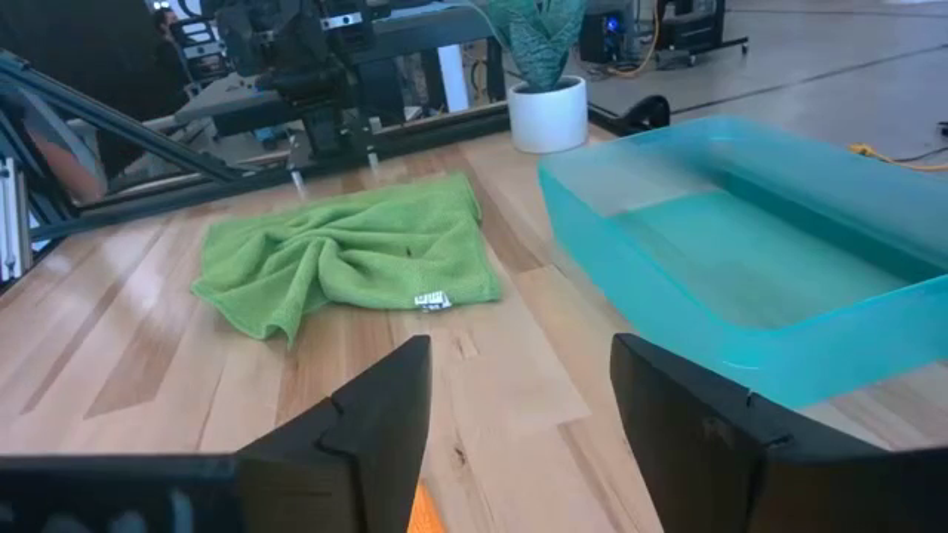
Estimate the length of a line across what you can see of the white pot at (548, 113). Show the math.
Actual span ≈ 9.2 cm
Edge pixels: (511, 120), (585, 111)
Apparent span = √((585 - 511)² + (120 - 111)²) = 75 px
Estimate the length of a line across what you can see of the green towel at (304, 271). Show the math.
Actual span ≈ 24.3 cm
Edge pixels: (197, 294), (481, 234)
Apparent span = √((481 - 197)² + (294 - 234)²) = 290 px
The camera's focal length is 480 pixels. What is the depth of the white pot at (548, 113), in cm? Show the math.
Distance from the camera = focal length · actual span / apparent span = 480 · 9.2 / 75 = 58.9 cm
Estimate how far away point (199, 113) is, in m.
0.94
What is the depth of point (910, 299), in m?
0.21
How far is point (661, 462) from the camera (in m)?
0.09
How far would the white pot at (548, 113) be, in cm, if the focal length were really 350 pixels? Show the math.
Distance from the camera = focal length · actual span / apparent span = 350 · 9.2 / 75 = 42.9 cm
